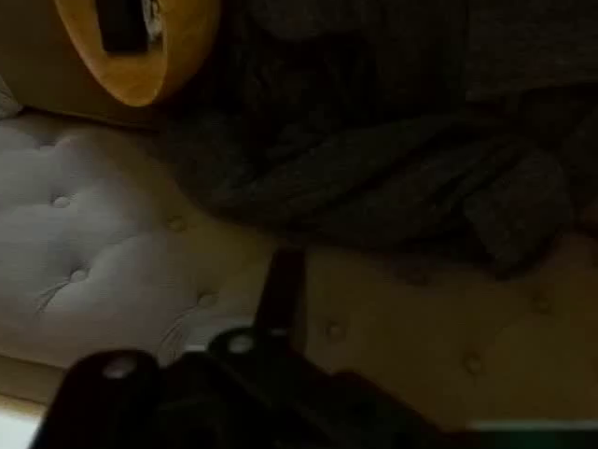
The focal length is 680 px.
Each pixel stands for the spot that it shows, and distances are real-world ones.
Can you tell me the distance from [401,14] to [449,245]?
0.909ft

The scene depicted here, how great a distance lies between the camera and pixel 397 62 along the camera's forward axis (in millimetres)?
789

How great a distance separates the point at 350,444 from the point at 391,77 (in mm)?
751

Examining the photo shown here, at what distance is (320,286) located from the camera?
2.681 ft

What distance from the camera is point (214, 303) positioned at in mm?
804

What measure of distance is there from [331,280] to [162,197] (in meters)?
0.257

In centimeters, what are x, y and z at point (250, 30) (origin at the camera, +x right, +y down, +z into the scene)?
(-5.8, -23.5, 82.7)

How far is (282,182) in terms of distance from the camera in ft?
2.619

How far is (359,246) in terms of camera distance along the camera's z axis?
851 millimetres

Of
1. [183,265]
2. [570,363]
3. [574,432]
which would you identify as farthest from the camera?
[183,265]

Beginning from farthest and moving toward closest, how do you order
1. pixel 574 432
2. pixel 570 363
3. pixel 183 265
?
pixel 183 265 > pixel 570 363 > pixel 574 432

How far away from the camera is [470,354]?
76.2 cm

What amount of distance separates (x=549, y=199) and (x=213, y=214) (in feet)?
1.362

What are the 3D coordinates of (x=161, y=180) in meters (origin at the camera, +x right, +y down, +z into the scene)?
(-0.181, -0.060, 0.936)

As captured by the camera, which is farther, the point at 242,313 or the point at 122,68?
the point at 122,68

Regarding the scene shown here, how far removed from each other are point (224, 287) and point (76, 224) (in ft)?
0.698

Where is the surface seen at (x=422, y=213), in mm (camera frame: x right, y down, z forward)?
(140, -13, 766)

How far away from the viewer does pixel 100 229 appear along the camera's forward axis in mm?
878

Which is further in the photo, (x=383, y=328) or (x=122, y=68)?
(x=122, y=68)

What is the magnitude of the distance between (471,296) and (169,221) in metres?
0.389

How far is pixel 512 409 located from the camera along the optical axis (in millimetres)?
719

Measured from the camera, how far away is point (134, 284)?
32.38 inches
